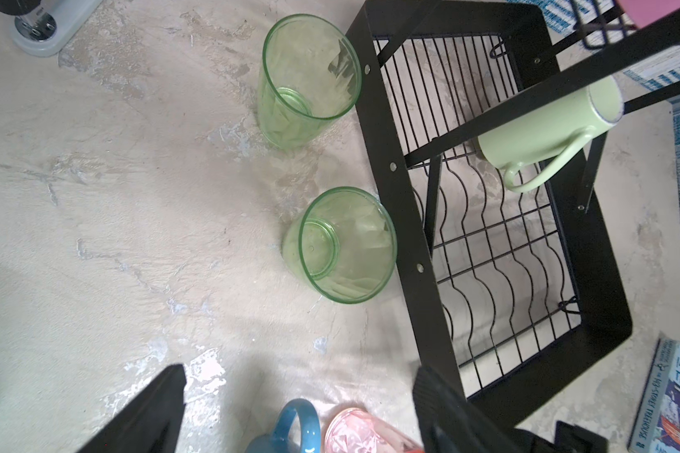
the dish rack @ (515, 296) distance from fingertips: 40.0cm
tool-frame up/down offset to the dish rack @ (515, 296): Down: 15.8cm
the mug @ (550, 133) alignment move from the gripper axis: Right: 26.6cm, up: 3.7cm
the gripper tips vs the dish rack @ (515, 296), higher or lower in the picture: Lower
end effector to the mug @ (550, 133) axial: 23.9cm
